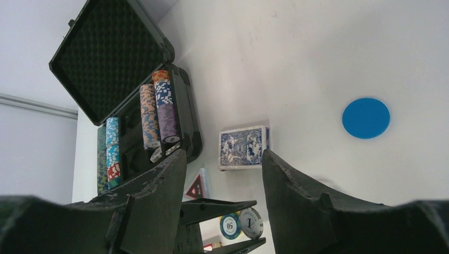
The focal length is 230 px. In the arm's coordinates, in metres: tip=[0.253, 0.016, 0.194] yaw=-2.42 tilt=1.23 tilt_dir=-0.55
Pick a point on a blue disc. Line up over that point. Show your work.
Blue disc: at (365, 118)
Going straight down, the gripper lands at: (319, 165)
Error right in the image ~ 0.060 m
Error up in the image ~ 0.054 m
Image right, in the arm's axes = (cos(yaw), sin(yaw)) = (cos(-2.42), sin(-2.42)) = (-0.751, -0.661)
Image up, in the arm's axes = (-sin(yaw), cos(yaw)) = (0.661, -0.751)
Move = error right * image right + error up * image up = 0.060 * (-0.751, -0.661) + 0.054 * (0.661, -0.751) = (-0.009, -0.080) m
Target = tip + move = (0.253, 0.016) + (-0.009, -0.080) = (0.244, -0.064) m
Length of the move = sqrt((-0.009)**2 + (-0.080)**2) = 0.081 m
Already lined up (within 0.02 m)? 0.081 >= 0.02, so no
